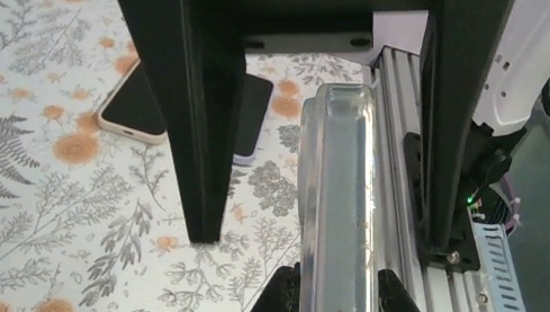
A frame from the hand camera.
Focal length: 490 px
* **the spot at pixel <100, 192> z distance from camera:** 19.1 inches.
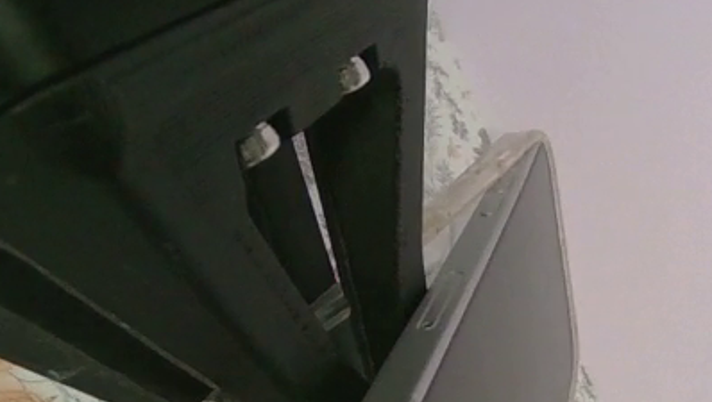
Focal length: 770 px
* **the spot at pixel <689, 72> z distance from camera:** 19.2 inches.
